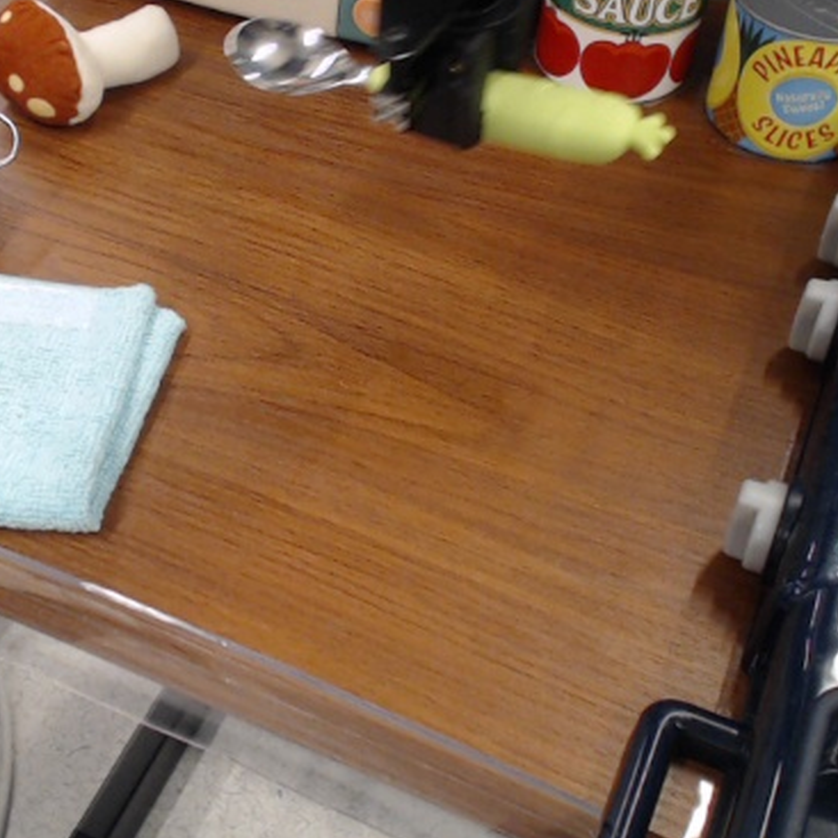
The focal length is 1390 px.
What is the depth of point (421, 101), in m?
0.398
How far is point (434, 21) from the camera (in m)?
0.384
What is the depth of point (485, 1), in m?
0.421
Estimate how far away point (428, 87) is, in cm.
39.9
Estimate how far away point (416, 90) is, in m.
0.394
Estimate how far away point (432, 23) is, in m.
0.383
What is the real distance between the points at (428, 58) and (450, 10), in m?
0.019
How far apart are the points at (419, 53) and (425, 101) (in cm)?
2.5
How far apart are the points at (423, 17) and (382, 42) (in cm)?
1.5
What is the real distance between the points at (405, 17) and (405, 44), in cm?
1.1
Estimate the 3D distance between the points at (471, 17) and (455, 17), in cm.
2.8
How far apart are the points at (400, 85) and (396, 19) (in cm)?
1.8
